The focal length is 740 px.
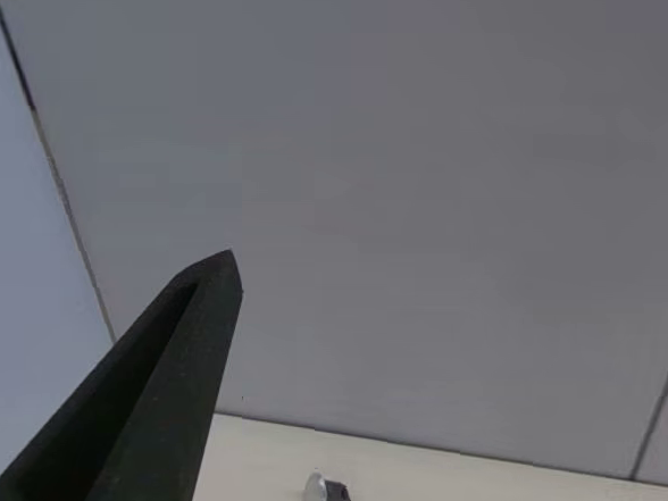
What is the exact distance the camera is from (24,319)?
1.624 feet

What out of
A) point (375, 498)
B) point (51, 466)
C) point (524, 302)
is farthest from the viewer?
point (375, 498)

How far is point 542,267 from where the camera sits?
435 millimetres

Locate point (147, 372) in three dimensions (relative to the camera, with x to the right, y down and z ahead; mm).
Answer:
(-23, 15, 97)

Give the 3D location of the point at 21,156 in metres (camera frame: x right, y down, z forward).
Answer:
(-0.179, -0.054, 0.474)

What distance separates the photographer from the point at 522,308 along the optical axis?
458mm

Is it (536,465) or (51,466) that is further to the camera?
(536,465)

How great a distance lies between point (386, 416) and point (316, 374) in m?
0.06

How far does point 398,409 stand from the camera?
0.55 metres

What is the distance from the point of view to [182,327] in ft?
0.34

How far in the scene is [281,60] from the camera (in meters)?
0.41

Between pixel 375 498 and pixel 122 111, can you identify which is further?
pixel 375 498

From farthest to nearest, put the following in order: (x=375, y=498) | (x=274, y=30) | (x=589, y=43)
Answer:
(x=375, y=498) > (x=274, y=30) > (x=589, y=43)

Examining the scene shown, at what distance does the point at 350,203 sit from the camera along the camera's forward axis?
0.45 meters

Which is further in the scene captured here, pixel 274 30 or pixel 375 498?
pixel 375 498

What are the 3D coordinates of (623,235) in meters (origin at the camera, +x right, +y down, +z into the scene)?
(0.167, -0.009, 0.405)

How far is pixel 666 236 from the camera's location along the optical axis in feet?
1.30

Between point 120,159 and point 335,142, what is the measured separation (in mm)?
139

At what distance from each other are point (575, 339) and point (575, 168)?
128mm

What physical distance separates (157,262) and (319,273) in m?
0.11

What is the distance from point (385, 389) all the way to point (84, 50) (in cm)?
29.1

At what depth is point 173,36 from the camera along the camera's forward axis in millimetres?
417

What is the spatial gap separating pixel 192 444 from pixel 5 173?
407 mm
